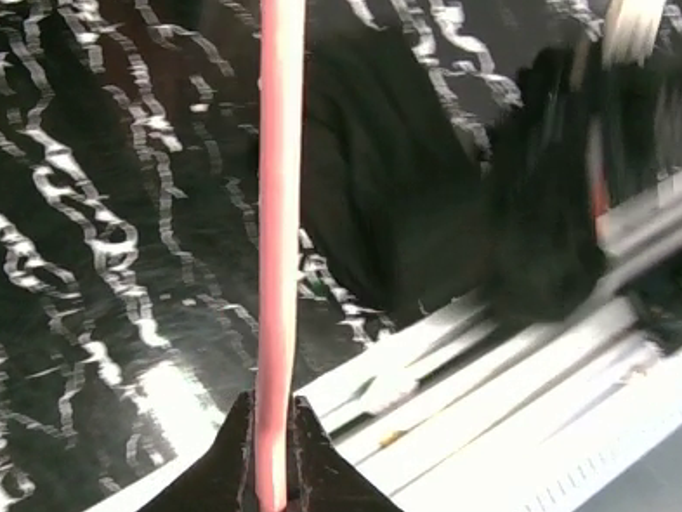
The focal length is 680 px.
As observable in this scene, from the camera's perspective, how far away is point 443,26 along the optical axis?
56.1 centimetres

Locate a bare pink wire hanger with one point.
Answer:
[280,164]

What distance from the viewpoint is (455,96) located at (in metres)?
0.55

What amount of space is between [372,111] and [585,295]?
199 mm

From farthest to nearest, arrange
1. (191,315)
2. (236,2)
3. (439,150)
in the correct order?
(439,150), (236,2), (191,315)

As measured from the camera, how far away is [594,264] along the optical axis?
455 mm

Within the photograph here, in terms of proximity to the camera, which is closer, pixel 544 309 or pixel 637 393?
pixel 544 309

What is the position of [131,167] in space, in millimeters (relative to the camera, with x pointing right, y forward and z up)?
(-133, 426, 56)

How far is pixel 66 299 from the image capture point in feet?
1.27

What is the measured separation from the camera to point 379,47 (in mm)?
530

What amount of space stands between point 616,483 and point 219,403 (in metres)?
0.31

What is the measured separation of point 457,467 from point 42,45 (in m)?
0.39

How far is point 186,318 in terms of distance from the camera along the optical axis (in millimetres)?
413

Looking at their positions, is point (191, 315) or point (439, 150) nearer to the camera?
point (191, 315)

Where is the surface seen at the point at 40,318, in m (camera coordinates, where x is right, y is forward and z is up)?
(-0.174, 0.379, -0.036)

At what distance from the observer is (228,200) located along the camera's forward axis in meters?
0.45

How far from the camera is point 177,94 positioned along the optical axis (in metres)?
0.45

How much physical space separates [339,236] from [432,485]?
179 mm
